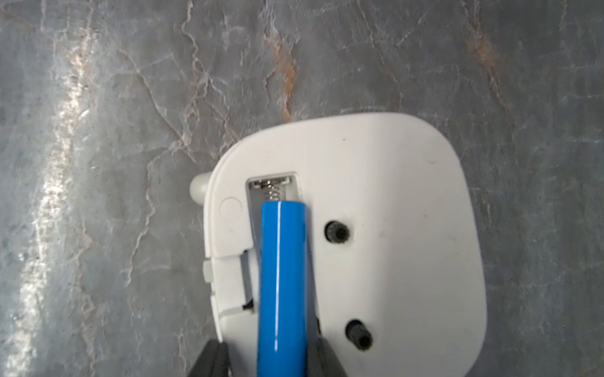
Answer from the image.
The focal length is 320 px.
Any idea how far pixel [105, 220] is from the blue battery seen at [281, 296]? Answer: 8.6 cm.
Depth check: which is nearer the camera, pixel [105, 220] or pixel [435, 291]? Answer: Pixel [435, 291].
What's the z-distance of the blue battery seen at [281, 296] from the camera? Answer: 8.4 cm.
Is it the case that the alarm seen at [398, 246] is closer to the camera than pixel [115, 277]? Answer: Yes.
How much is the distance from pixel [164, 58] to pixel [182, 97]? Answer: 1.8 cm.
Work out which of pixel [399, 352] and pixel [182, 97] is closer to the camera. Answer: Pixel [399, 352].
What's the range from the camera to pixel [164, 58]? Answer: 13.2 cm.
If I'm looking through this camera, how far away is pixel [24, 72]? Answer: 11.8 cm.
